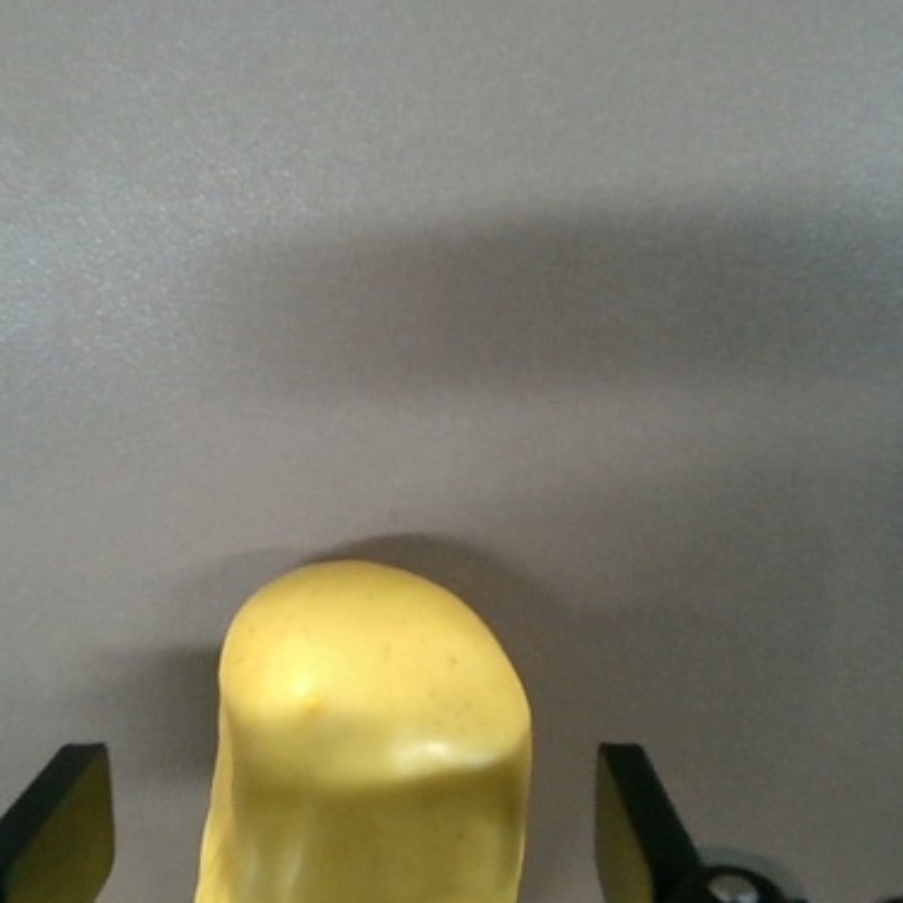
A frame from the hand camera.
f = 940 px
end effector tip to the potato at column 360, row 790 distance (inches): 1.4
